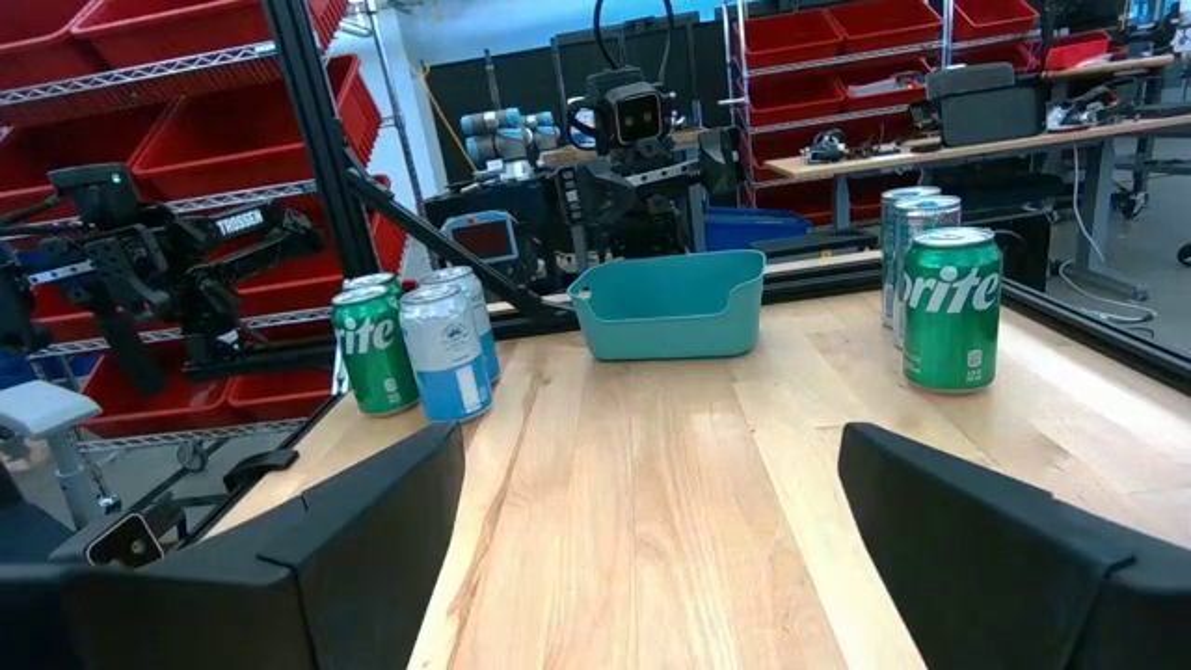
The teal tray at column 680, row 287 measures 18.6 cm across.
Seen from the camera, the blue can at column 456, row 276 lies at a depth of 58.3 cm.
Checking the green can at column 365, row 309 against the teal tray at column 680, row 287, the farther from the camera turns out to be the teal tray.
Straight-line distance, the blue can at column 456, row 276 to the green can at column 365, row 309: 9.0 cm.
